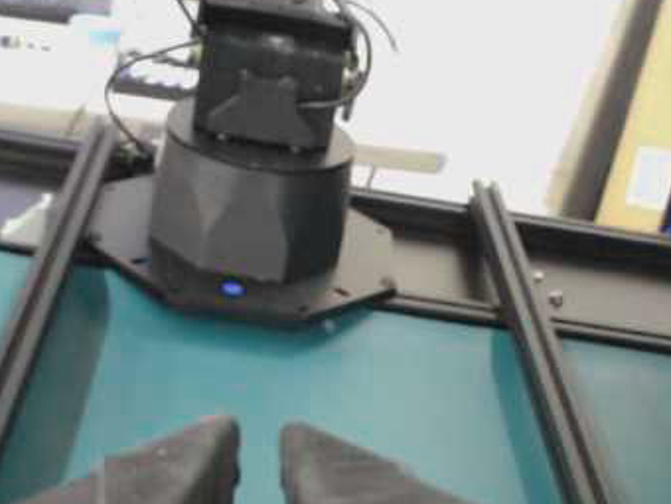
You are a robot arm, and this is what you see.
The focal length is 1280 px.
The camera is 37.9 centimetres above the work surface.
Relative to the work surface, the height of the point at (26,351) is 3.0 centimetres.
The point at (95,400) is 0.0 centimetres above the work surface.
